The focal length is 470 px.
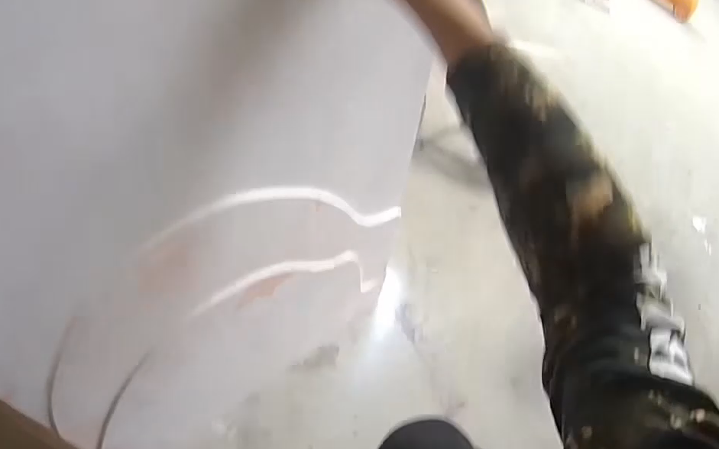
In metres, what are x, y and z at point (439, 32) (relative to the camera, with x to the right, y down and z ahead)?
(0.064, -0.143, 0.330)

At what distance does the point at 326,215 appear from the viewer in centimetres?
63.8

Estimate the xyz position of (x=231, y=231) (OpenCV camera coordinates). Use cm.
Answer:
(-14.0, 0.7, 50.8)

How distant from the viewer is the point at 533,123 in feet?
1.007

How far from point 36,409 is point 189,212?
0.315 metres

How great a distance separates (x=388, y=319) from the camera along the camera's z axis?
101.3 cm

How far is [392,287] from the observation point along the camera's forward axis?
1.072m

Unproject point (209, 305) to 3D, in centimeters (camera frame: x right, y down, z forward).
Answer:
(-18.9, 10.1, 57.0)

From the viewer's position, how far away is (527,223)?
317 millimetres

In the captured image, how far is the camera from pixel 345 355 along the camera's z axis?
3.118 feet

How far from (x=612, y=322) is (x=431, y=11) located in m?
0.241

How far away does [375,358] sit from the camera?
37.69 inches

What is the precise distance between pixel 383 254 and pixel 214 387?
1.297ft

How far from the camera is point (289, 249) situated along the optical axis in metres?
0.626

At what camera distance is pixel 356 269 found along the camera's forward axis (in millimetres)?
835
